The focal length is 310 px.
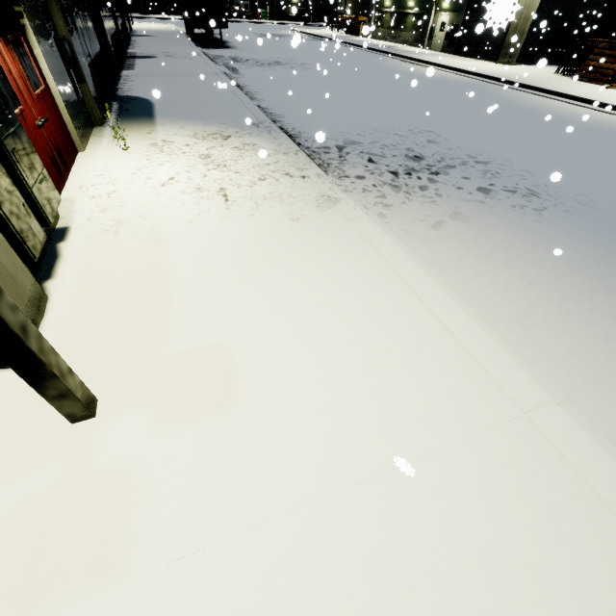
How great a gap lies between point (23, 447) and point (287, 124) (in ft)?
34.2

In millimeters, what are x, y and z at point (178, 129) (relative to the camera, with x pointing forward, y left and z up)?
(8219, 3454, 4764)

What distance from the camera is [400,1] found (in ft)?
104

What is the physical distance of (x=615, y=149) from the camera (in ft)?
31.4

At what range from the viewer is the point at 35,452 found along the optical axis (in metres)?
2.33

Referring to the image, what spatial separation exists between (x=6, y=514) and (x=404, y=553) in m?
2.65

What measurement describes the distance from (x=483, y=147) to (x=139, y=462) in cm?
1108

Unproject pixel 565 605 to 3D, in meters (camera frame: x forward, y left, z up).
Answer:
(1.86, -1.56, -1.80)

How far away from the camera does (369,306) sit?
3.65 m

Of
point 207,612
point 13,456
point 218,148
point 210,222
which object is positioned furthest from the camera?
point 218,148

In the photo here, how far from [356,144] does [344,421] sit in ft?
27.6

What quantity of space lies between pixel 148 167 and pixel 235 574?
6884 mm

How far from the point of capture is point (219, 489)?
2.21 metres

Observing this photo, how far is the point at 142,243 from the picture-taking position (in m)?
4.35

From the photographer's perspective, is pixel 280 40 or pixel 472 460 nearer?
pixel 472 460

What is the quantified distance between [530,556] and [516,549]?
3.5 inches

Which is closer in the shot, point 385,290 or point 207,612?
point 207,612

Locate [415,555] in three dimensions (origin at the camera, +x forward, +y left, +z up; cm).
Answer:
(200, -70, -161)

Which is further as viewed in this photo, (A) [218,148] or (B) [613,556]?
(A) [218,148]

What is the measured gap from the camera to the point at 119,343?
3100mm

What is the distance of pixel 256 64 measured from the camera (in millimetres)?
19234

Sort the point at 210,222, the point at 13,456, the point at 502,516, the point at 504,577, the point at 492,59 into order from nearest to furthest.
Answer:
the point at 504,577
the point at 502,516
the point at 13,456
the point at 210,222
the point at 492,59

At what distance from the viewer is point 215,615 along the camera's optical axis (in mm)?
1767
